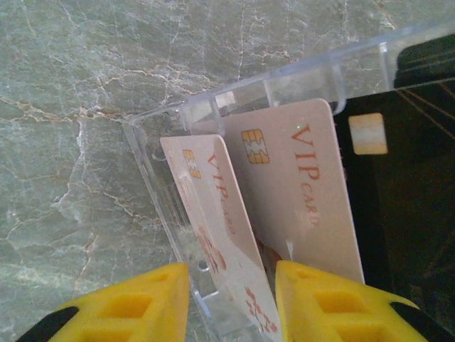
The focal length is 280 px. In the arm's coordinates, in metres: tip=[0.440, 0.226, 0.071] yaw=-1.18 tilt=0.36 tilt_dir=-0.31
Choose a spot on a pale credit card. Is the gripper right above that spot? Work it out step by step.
Pale credit card: pixel (197, 158)
Spot straight below the gripper: (222, 254)
Error right in the image ~ -0.009 m
Error up in the image ~ 0.037 m
Image right, in the arm's axes = (cos(yaw), sin(yaw)) = (cos(-1.18), sin(-1.18)) = (0.381, -0.925)
Image up, in the arm's axes = (-sin(yaw), cos(yaw)) = (0.925, 0.381)
Move = error right * image right + error up * image up = -0.009 * (0.381, -0.925) + 0.037 * (0.925, 0.381) = (0.031, 0.022) m
Target = tip + move = (0.440, 0.226) + (0.031, 0.022) = (0.471, 0.248) m
Distance to move = sqrt(0.031**2 + 0.022**2) = 0.038 m
Lined up (within 0.02 m)? 0.038 >= 0.02, so no
